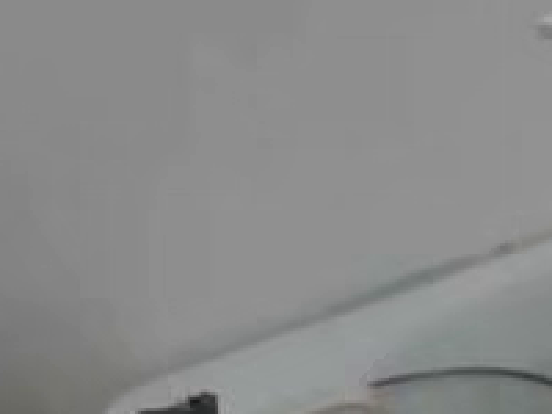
Q1. How far apart, point to point, are the point at (x=454, y=136) and the point at (x=142, y=354) (cm)? Answer in JSON.
A1. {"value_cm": 30}

Q2. What distance separates the point at (x=495, y=175) from the camera (cm)? Answer in JSON.
A2. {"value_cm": 68}

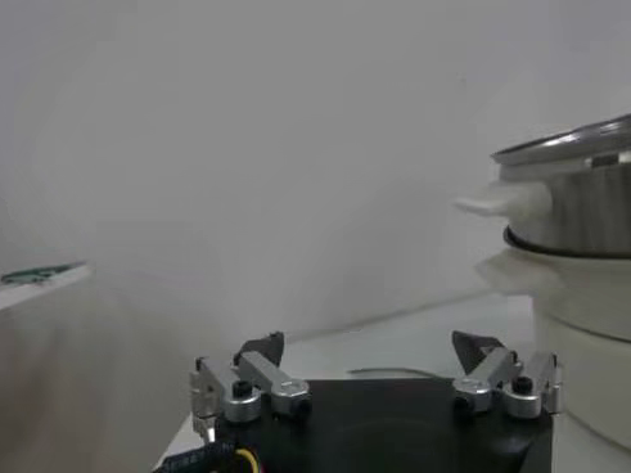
Q3. How far apart, point to point, are the point at (x=584, y=339) and the point at (x=338, y=401) (cm)? Answer in JSON.
A3. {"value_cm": 20}

Q4. What distance separates the point at (x=44, y=381) from the camera (cm)? Answer in JSON.
A4. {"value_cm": 76}

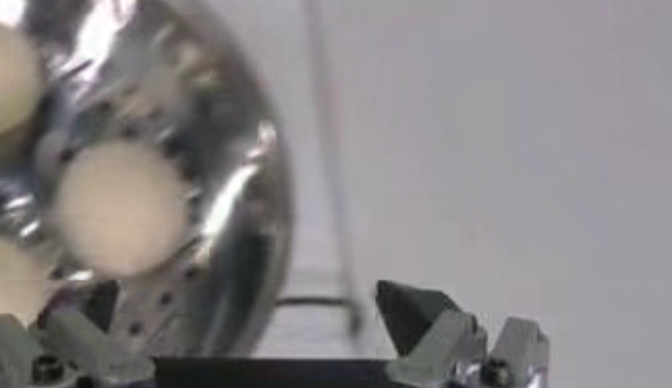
Q5. How far apart, point to point, are the point at (x=496, y=262) and the point at (x=154, y=254) (cm)? Answer in JSON.
A5. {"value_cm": 26}

Q6. What distance separates the point at (x=28, y=272) from the camera (cm)? Answer in JSON.
A6. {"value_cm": 32}

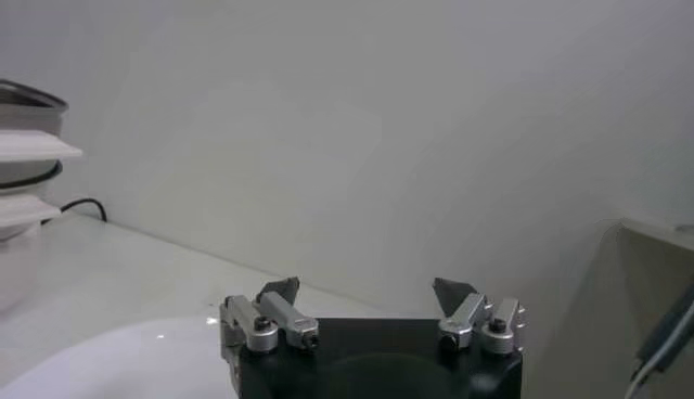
Q7. How far apart, point to point, are the point at (x=255, y=249) and the point at (x=158, y=376) (cm)? Answer in JSON.
A7. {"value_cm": 31}

Q8. What distance separates the point at (x=58, y=79) from the camera (cm)? Answer in JSON.
A8. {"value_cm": 62}

